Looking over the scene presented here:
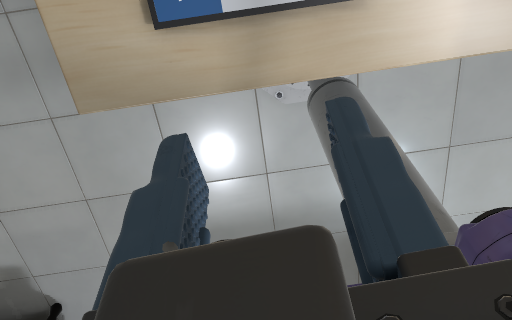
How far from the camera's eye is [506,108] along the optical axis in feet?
4.806

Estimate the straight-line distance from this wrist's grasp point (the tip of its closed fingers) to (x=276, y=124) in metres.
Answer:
1.287

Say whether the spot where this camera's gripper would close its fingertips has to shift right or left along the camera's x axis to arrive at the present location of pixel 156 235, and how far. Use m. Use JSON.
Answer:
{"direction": "left", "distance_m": 0.029}

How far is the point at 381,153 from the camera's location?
115 millimetres

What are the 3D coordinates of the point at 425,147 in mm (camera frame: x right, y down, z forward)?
(609, -45, 1526)

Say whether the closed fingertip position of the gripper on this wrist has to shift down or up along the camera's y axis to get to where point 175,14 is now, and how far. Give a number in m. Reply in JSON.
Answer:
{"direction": "up", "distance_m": 0.116}

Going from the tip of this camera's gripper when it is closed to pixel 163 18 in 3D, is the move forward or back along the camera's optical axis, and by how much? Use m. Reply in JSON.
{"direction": "forward", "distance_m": 0.195}

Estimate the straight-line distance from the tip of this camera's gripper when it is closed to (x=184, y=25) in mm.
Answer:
235

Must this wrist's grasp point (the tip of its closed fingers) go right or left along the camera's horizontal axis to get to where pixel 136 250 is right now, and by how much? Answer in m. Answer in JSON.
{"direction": "left", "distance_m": 0.033}

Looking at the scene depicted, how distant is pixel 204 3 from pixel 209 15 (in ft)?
0.034

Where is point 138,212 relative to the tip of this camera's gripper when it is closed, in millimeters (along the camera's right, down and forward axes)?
(-36, 19, -39)

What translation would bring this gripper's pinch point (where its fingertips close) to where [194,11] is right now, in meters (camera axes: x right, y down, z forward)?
(-0.054, -0.119, 0.194)

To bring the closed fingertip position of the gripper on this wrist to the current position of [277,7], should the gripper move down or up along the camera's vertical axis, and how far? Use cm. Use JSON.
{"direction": "up", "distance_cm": 12.3}

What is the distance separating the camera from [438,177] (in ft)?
5.249

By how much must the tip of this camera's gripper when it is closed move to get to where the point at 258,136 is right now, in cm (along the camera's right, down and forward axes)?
(0.6, -7.6, 129.9)

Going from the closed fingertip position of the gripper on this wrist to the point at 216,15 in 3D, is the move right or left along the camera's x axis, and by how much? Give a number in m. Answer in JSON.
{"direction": "left", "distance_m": 0.036}

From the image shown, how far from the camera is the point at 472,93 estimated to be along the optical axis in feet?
4.679

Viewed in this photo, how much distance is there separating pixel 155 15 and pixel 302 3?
122 mm

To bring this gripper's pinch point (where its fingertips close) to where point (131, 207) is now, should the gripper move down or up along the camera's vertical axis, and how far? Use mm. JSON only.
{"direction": "down", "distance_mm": 18}
